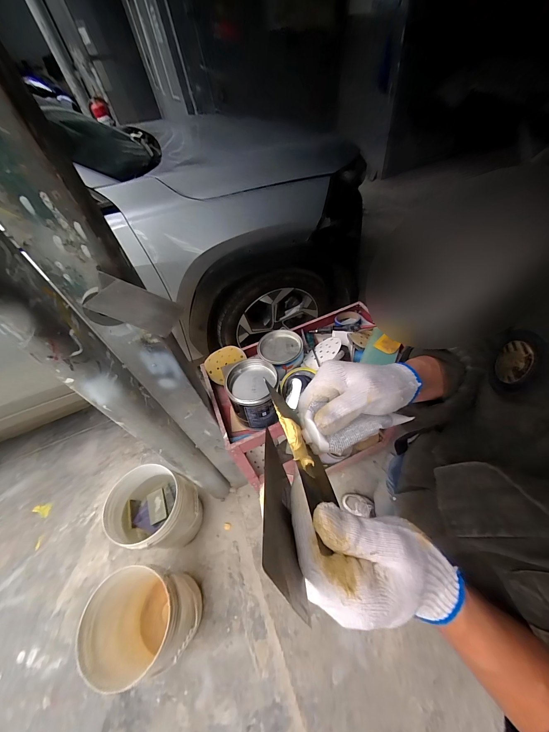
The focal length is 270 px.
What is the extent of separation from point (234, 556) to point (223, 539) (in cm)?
8.6

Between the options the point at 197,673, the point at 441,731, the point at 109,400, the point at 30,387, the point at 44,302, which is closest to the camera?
the point at 44,302

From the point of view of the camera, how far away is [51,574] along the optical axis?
1284 mm

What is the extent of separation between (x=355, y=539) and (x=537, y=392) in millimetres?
211

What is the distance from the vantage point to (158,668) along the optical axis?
0.911m

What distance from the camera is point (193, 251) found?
1.213 metres

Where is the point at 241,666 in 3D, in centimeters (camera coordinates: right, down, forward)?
(-12.9, 115.9, 105.2)

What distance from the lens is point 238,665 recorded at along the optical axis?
1051mm

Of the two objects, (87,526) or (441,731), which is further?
(87,526)

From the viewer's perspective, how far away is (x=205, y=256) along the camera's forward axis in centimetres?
108.8

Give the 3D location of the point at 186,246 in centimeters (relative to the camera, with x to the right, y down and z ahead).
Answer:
(-39.5, -53.7, 123.0)

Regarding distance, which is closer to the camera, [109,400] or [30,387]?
[109,400]

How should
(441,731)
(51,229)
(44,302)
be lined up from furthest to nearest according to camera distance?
(441,731), (44,302), (51,229)

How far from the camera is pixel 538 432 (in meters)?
0.229

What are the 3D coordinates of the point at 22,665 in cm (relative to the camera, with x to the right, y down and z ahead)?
(-100.6, 119.7, 109.1)

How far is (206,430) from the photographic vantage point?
87.6 centimetres

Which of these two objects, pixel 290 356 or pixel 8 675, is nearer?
pixel 290 356

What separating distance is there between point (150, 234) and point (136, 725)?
73.27 inches

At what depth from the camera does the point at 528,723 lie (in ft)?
0.630

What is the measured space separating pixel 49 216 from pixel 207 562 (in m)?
1.387

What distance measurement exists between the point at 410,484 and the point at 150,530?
108.8 centimetres

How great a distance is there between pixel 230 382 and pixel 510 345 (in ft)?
2.051

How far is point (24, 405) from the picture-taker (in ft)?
4.053
